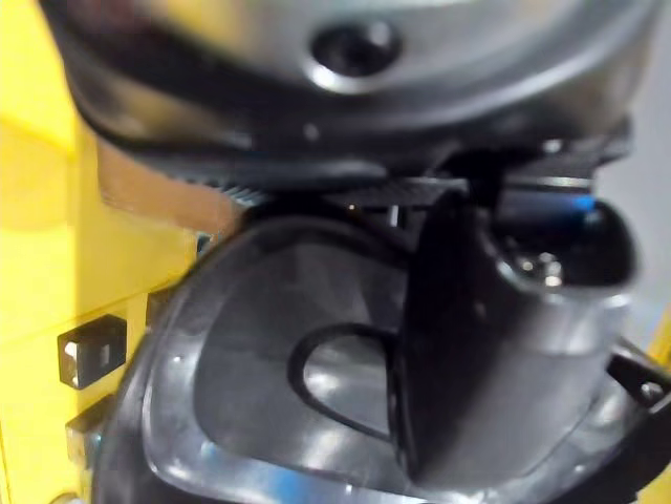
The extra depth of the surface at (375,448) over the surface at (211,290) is 0.021 metres.
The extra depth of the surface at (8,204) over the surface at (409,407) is 0.408 metres.
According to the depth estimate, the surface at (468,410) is 0.063 metres from the camera.
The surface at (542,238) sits 0.055 metres from the camera.
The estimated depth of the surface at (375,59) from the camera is 0.045 metres.
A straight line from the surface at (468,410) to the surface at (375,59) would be 0.064 metres long.
